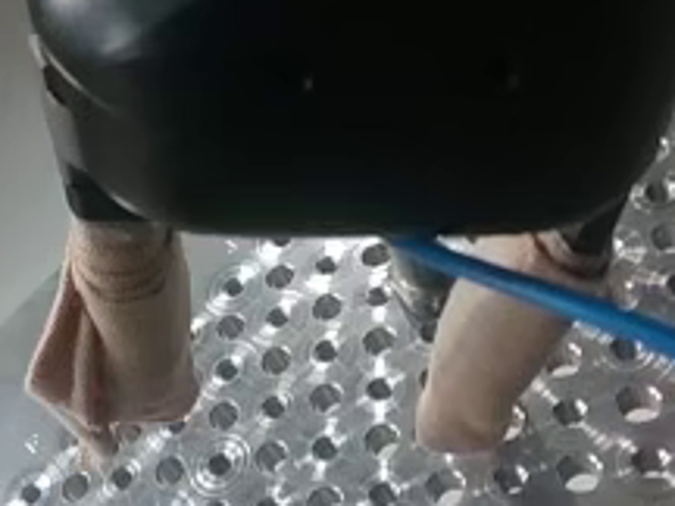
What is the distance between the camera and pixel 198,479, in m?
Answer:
0.232 m.
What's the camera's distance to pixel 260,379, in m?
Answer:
0.245 m.
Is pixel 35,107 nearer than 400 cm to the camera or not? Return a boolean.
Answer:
True
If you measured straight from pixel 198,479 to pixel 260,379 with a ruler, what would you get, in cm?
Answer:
3.1 cm.
